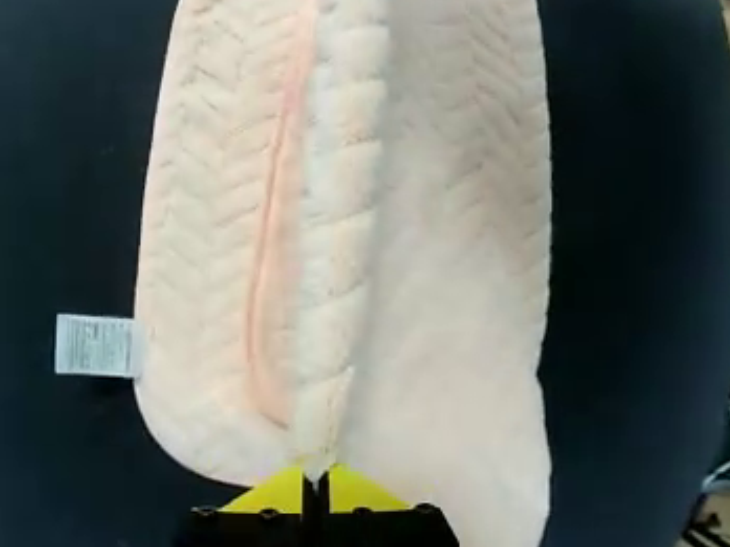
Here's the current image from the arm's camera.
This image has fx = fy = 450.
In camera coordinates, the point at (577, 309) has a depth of 9 inches.
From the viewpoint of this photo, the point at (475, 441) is 7 inches away.
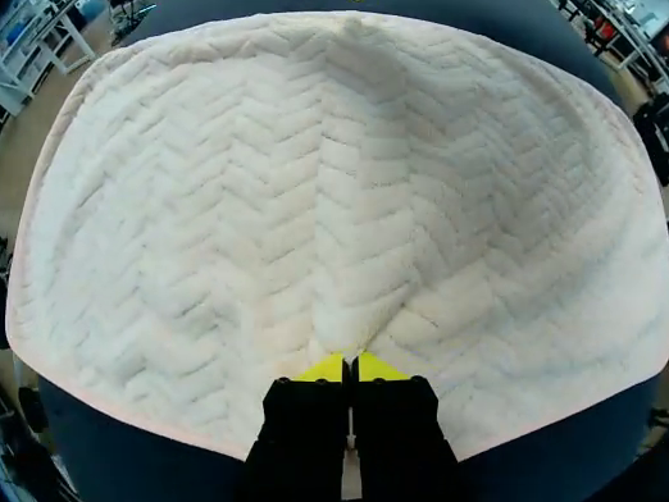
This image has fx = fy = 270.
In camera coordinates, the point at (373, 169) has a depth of 5 inches.
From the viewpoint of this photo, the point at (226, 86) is 6 inches away.
